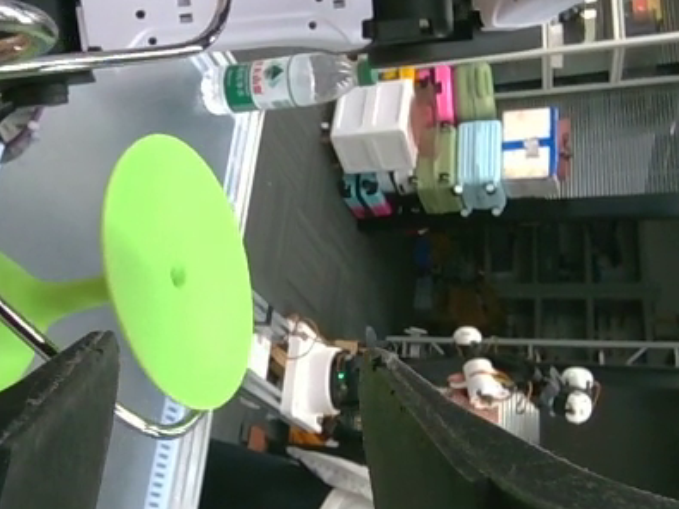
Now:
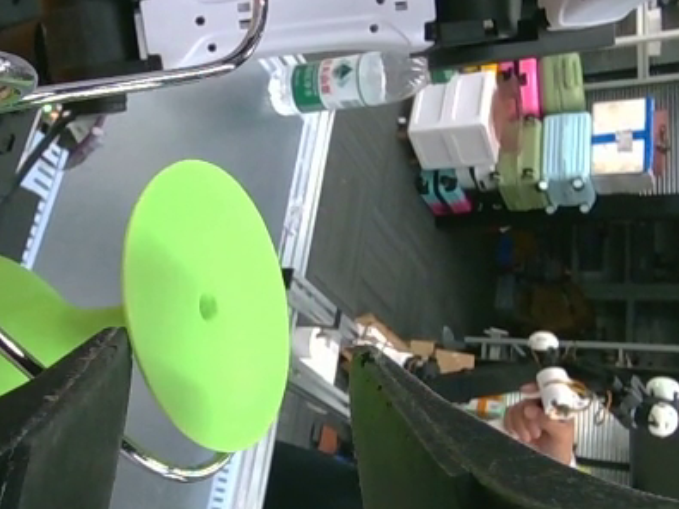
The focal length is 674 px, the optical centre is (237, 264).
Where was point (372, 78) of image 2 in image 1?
[301, 79]
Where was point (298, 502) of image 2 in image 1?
[231, 498]
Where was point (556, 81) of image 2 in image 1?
[469, 90]
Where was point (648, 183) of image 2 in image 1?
[553, 187]
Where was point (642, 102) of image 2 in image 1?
[546, 111]
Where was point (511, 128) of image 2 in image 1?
[428, 134]
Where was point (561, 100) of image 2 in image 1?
[474, 108]
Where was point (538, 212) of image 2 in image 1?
[454, 215]
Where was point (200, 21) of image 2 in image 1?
[140, 14]
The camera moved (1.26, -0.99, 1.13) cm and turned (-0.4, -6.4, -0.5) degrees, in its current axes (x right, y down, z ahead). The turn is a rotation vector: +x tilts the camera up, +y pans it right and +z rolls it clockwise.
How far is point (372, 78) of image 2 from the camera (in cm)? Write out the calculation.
Match in image 1: (301, 79)
Lens distortion: small
Without the rotation = (301, 79) rotated by (0.4, 6.4, 0.5) degrees = (380, 72)
Parallax in x = 380 - 372 = 8 px, too small to triangulate
Estimated depth ≈ 81.4 cm
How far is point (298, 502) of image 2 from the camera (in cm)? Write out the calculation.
Match in image 1: (231, 498)
Lens distortion: small
Without the rotation = (231, 498) rotated by (0.4, 6.4, 0.5) degrees = (304, 494)
Parallax in y = 494 - 502 = -8 px, too small to triangulate
Estimated depth ≈ 118.1 cm
